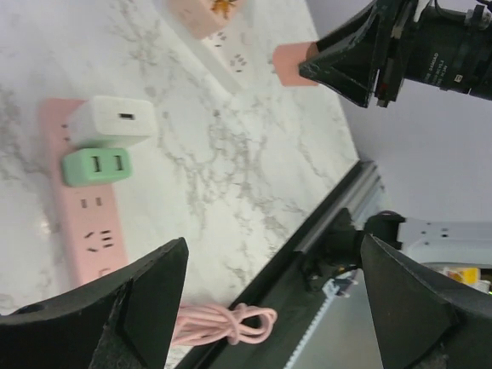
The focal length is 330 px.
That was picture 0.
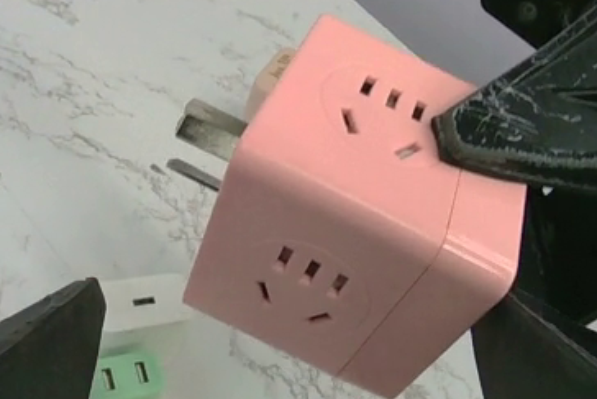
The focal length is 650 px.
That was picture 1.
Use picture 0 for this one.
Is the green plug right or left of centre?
Left.
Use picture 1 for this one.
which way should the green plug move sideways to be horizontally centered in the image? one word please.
Right.
